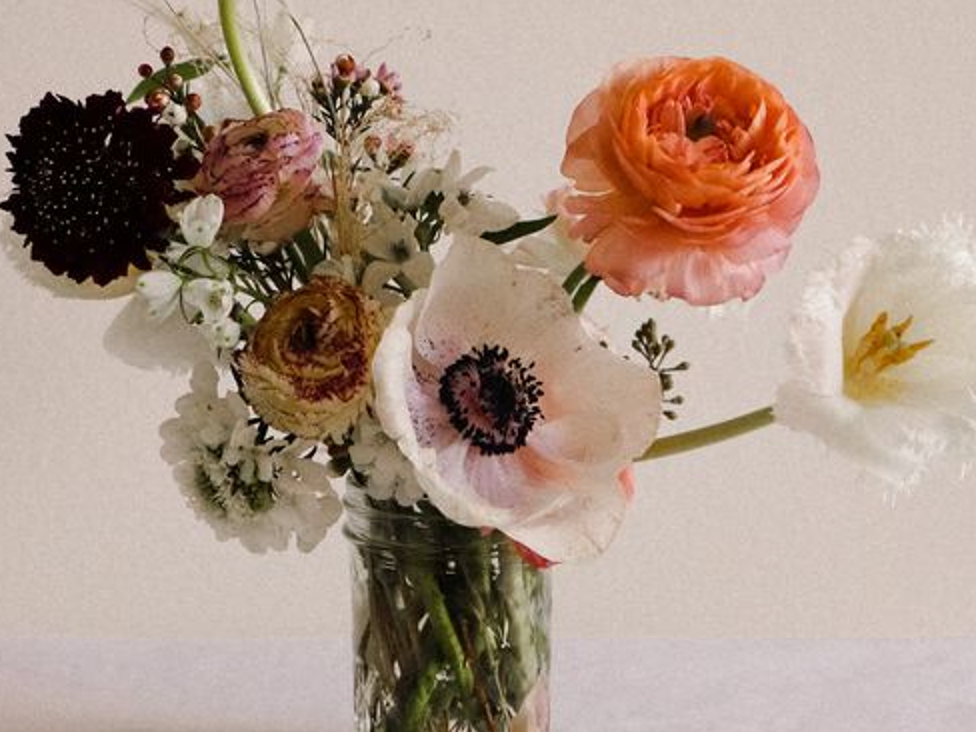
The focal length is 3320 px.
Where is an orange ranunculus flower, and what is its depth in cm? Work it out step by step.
Location: (685, 179)
Edge pixels: (553, 197), (815, 171)
Apparent size = √((815 - 553)² + (197 - 171)²) = 263 px
Real size ≈ 9.9 cm
Distance = focal length · real size / apparent size = 3320 · 9.9 / 263 = 125.0 cm
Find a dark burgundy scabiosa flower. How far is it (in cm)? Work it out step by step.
Location: (91, 183)
Edge pixels: (89, 97), (99, 285)
Apparent size = √((99 - 89)² + (285 - 97)²) = 188 px
Real size ≈ 7.2 cm
Distance = focal length · real size / apparent size = 3320 · 7.2 / 188 = 127.1 cm
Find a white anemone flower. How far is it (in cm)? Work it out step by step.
Location: (513, 405)
Edge pixels: (431, 283), (607, 543)
Apparent size = √((607 - 431)² + (543 - 283)²) = 314 px
Real size ≈ 12.1 cm
Distance = focal length · real size / apparent size = 3320 · 12.1 / 314 = 127.9 cm
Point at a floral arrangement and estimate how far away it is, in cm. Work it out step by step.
Location: (453, 281)
Edge pixels: (47, 95), (903, 485)
Apparent size = √((903 - 47)² + (485 - 95)²) = 941 px
Real size ≈ 36.4 cm
Distance = focal length · real size / apparent size = 3320 · 36.4 / 941 = 128.4 cm
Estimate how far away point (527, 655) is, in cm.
133.5
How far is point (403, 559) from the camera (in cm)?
132.1
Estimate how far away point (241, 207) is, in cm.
128.1
